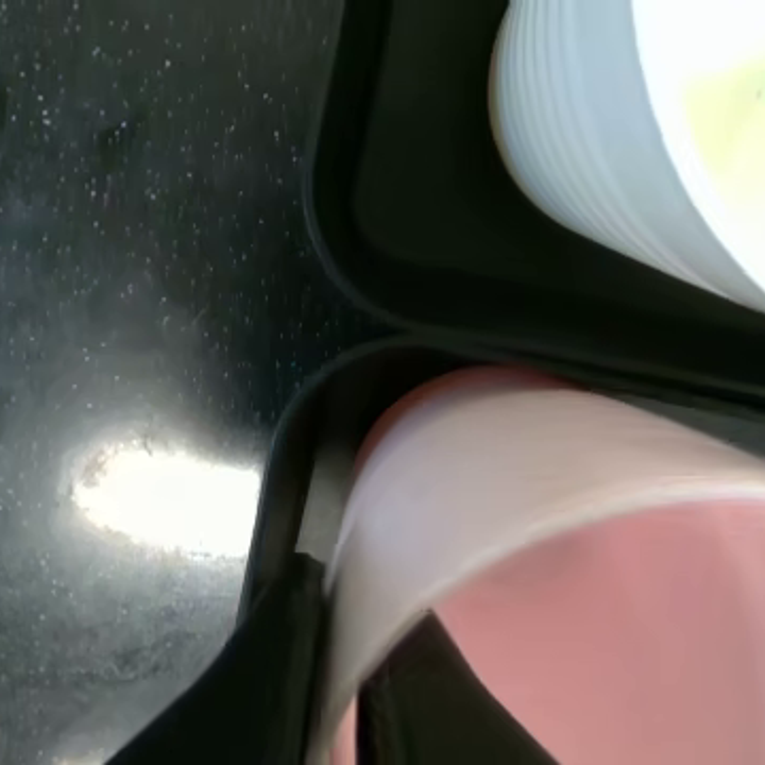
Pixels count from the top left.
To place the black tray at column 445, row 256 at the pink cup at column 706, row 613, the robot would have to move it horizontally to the right in the image.
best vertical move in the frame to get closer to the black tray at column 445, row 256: up
